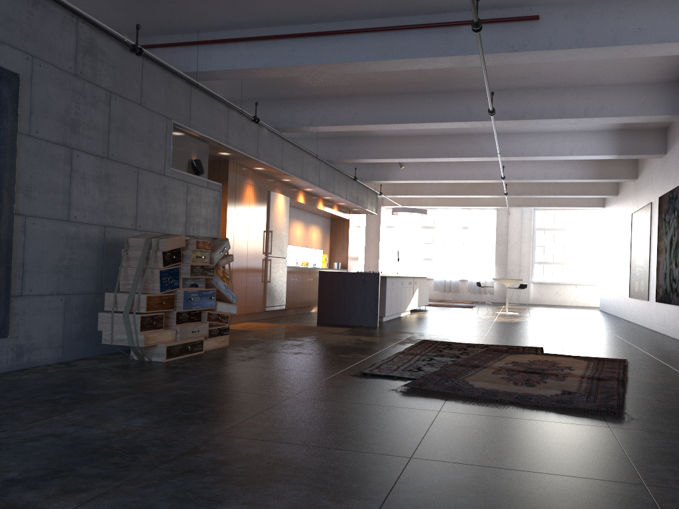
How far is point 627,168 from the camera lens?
1429 centimetres

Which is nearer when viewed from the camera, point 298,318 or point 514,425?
point 514,425

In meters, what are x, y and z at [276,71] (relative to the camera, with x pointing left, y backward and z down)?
(1.12, -7.45, -2.49)

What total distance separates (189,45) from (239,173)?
8.89 feet

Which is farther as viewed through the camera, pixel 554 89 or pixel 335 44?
pixel 554 89

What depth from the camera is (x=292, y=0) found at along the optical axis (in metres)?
6.59

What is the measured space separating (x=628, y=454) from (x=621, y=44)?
15.6ft

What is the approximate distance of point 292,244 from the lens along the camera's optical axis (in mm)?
13817

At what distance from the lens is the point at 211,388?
4.56 metres

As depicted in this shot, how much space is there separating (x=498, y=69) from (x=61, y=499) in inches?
312

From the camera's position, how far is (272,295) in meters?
11.3

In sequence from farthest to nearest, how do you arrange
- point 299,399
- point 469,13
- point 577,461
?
point 469,13, point 299,399, point 577,461

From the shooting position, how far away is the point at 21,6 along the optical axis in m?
4.97

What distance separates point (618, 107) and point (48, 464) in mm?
8872

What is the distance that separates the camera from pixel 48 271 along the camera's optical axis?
535cm

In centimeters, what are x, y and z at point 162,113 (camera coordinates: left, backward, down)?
(240, -694, -183)

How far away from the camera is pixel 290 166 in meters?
10.8

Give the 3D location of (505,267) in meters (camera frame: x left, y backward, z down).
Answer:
(-5.59, -23.24, 0.00)

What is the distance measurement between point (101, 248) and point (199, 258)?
98 cm

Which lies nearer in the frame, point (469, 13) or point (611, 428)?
point (611, 428)

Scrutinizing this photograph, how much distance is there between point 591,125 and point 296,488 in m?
10.7

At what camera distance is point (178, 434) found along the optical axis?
10.8ft

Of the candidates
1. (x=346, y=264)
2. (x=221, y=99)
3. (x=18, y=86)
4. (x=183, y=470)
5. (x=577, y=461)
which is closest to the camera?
(x=183, y=470)
